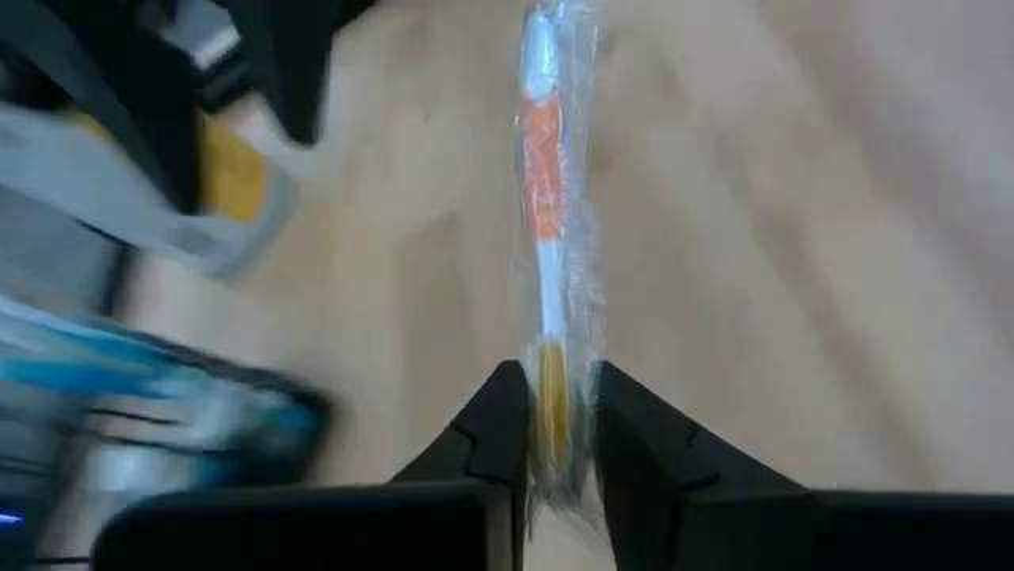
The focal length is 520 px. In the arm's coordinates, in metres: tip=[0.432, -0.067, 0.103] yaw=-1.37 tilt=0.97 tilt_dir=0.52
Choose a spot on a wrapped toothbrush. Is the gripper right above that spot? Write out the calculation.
Wrapped toothbrush: pixel (550, 381)
Going straight down, the gripper lands at: (661, 477)
Offset right in the picture ≈ 0.003 m
Offset up in the picture ≈ -0.005 m (measured in the arm's xy plane; from this camera angle, the point appears above the landing spot)
Picture right, in the arm's axes = (cos(yaw), sin(yaw)) = (cos(-1.37), sin(-1.37)) = (0.199, -0.980)
Picture up, in the arm's axes = (-sin(yaw), cos(yaw)) = (0.980, 0.199)
Move = offset right * picture right + offset up * picture up = 0.003 * (0.199, -0.980) + (-0.005) * (0.980, 0.199) = (-0.004, -0.004) m
New position = tip + move = (0.432, -0.067) + (-0.004, -0.004) = (0.428, -0.071) m
Length of the move = sqrt((-0.004)^2 + (-0.004)^2) = 0.006 m
Lined up (within 0.02 m)? 0.006 < 0.02, so yes
